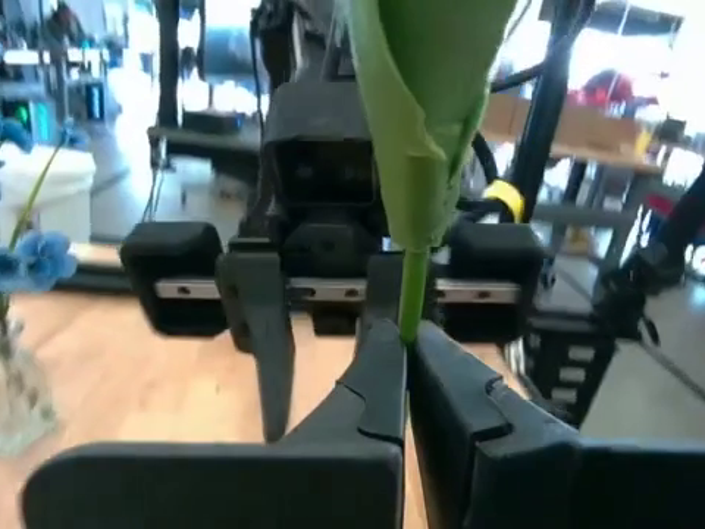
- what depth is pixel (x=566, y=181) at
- 2899 millimeters
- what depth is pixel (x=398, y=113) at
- 77 millimeters
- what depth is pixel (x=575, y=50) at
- 630 millimeters
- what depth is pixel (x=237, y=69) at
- 1192 millimeters
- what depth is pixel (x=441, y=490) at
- 76 millimeters
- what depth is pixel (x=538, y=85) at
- 648 millimeters
